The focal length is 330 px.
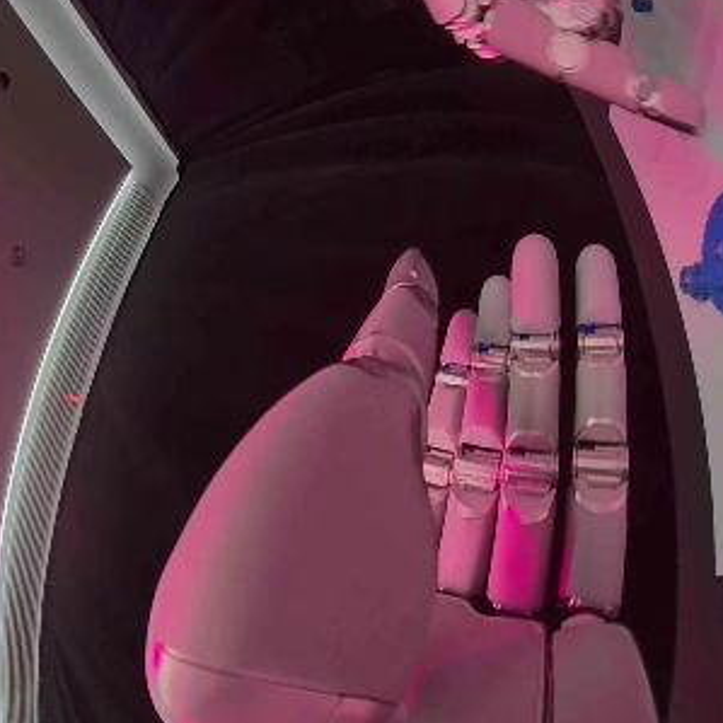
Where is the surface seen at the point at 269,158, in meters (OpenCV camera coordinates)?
(-0.348, -0.621, 1.157)

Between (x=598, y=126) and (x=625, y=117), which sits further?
(x=598, y=126)

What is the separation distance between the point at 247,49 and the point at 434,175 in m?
0.966

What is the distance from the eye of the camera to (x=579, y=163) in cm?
66.3

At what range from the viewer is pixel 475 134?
32.17 inches

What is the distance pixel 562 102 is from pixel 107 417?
1657 millimetres

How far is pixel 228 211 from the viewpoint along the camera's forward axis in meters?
1.110

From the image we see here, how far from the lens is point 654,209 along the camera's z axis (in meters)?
0.241

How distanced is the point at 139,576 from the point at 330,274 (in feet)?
2.625

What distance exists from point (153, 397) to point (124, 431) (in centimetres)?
15.2

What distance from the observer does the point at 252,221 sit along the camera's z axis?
1021mm

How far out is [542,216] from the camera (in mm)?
641

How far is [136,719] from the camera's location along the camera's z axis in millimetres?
507

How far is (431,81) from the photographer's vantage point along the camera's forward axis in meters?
1.008

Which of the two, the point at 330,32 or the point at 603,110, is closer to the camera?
the point at 603,110

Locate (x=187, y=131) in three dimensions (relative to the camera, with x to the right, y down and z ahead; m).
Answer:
(-0.855, -0.920, 1.380)

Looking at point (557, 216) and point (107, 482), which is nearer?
point (557, 216)
